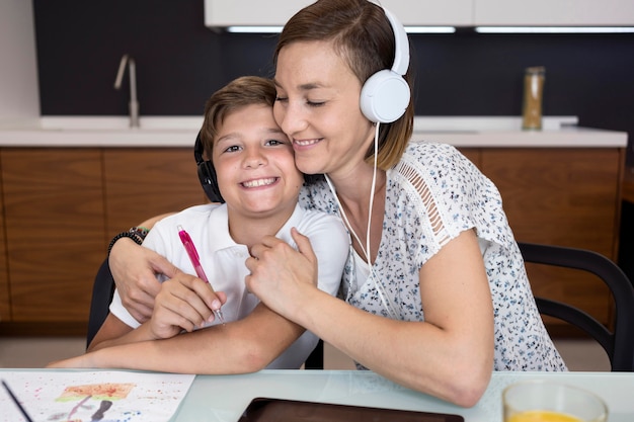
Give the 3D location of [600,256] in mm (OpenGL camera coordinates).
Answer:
(541, -87, -1225)

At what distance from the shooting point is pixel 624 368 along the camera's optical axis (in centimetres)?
115

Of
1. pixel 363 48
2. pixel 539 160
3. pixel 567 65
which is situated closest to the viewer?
pixel 363 48

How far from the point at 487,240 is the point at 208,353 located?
0.53 meters

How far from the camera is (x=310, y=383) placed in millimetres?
876

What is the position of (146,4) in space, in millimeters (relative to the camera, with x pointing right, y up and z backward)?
(-869, 1053, -3266)

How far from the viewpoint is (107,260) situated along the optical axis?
4.17ft

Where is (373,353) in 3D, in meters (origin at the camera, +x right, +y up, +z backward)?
(0.08, -0.20, -0.89)

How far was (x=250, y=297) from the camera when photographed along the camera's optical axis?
4.11ft

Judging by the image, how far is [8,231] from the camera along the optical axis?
9.19 feet

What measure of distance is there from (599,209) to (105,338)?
7.45ft

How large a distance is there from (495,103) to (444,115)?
27 centimetres

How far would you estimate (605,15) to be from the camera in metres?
2.89

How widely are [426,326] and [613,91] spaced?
2855 millimetres

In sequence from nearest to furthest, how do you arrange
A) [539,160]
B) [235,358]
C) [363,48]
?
[235,358] < [363,48] < [539,160]

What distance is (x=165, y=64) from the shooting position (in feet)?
10.9

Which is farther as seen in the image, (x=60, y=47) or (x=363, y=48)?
(x=60, y=47)

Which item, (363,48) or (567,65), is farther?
(567,65)

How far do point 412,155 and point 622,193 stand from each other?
78.1 inches

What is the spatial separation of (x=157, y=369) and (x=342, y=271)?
0.47 metres

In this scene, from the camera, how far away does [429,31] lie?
3.20 metres

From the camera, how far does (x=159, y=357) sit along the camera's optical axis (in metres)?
0.92

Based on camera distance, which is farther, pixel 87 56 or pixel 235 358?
pixel 87 56
